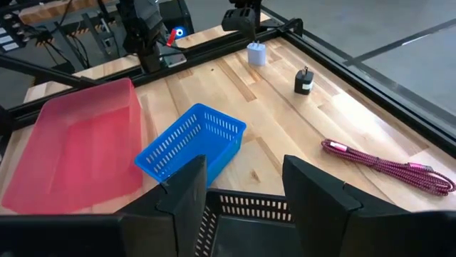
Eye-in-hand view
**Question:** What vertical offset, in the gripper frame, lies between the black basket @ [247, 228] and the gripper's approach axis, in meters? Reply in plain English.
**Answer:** Moving 0.184 metres down aligns it.

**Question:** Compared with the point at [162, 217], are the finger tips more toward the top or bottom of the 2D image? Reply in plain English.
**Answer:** The finger tips are closer to the top edge than the point at [162, 217].

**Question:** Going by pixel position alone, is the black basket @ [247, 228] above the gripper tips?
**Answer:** No.

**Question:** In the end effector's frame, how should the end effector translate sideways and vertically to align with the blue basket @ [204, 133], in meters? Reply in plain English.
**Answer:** You'd move 0.054 metres to the left and 0.112 metres down.

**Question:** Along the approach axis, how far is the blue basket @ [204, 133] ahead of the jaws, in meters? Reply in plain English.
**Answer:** Around 0.316 metres to go.

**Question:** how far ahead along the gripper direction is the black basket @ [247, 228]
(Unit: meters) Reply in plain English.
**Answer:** 0.150 metres.

